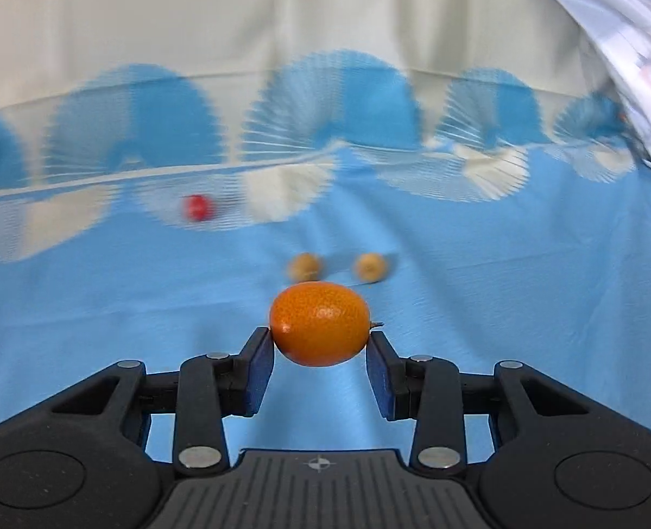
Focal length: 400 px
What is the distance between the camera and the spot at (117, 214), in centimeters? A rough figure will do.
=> 45 centimeters
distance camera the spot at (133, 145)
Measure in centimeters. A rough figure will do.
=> 50 centimeters
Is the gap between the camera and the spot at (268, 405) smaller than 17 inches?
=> yes
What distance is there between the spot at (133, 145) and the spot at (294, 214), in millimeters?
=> 258 millimeters
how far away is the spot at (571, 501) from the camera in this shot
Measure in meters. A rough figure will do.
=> 0.04 meters
